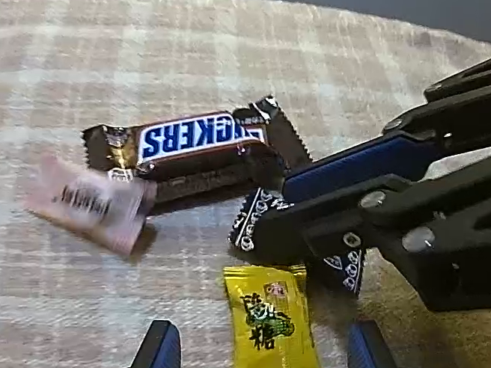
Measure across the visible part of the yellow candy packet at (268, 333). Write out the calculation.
True size ≈ 2.5 cm
Edge pixels: (233, 336), (309, 330)
Apparent size = √((309 - 233)² + (336 - 330)²) = 76 px
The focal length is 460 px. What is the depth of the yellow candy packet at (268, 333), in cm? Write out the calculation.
Depth = focal length · true size / apparent size = 460 · 2.5 / 76 = 15.1 cm
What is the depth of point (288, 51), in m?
0.248
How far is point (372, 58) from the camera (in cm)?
26.4
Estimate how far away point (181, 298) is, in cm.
15.1
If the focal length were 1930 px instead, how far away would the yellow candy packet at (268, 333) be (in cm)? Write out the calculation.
Depth = focal length · true size / apparent size = 1930 · 2.5 / 76 = 63.5 cm
